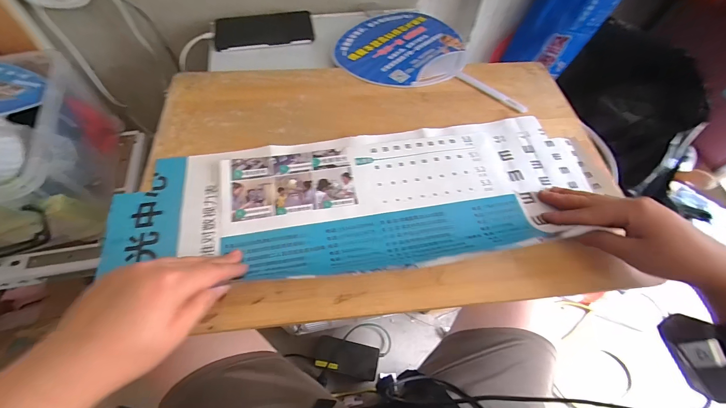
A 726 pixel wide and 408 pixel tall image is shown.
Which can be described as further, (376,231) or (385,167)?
(385,167)

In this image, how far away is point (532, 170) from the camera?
1.271ft

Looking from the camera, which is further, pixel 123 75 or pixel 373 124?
pixel 123 75

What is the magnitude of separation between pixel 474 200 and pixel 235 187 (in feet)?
0.908

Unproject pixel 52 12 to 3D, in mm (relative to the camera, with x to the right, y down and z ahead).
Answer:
(-480, -296, 479)

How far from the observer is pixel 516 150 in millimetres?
401

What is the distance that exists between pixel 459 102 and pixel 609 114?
0.397 meters

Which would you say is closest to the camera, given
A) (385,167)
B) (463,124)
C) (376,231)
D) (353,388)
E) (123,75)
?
(376,231)

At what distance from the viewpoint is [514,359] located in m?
0.492

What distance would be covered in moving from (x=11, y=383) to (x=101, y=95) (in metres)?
0.520

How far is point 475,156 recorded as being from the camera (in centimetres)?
39.2

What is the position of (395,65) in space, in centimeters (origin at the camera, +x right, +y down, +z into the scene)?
(5.1, -21.6, 48.4)

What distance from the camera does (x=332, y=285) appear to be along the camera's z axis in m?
0.309

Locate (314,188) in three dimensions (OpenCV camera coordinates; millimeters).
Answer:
(-56, -18, 360)

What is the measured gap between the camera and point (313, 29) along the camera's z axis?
538mm

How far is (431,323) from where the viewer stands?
0.936 metres

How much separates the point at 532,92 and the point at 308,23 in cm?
39.0

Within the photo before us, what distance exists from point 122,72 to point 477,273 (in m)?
0.701

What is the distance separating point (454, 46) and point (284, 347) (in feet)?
2.653

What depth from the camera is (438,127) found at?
1.364ft

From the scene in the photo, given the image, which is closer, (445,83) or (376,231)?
(376,231)

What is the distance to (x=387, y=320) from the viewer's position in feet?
3.057

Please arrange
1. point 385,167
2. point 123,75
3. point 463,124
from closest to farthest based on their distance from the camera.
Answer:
point 385,167
point 463,124
point 123,75
